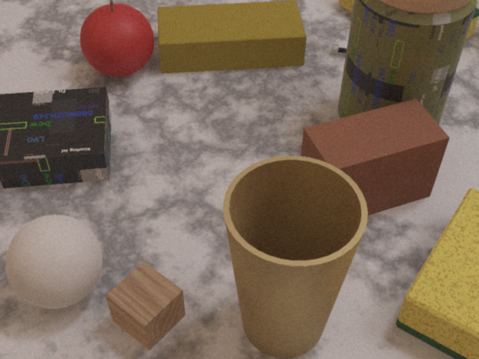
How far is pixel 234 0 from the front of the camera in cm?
64.7

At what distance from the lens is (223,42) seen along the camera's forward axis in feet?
1.80

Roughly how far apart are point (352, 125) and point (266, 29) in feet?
0.53

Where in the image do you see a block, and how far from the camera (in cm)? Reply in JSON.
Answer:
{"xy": [146, 305], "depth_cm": 37.6}

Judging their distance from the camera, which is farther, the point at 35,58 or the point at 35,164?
the point at 35,58

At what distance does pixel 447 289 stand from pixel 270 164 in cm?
13.2

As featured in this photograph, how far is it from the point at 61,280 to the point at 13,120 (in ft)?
0.53

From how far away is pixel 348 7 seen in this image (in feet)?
2.06

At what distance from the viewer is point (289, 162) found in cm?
34.5

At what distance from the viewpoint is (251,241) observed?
372 millimetres

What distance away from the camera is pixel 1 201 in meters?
0.47

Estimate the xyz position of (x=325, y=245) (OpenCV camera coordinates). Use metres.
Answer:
(0.049, 0.038, 0.371)

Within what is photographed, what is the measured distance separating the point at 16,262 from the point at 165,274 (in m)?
0.10

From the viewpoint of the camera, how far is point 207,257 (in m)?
0.43

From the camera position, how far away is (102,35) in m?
0.52

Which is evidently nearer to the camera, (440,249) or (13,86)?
(440,249)

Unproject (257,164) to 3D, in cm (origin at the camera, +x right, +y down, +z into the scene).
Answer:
(0.9, -0.8, 34.1)

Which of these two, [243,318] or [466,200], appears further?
[466,200]
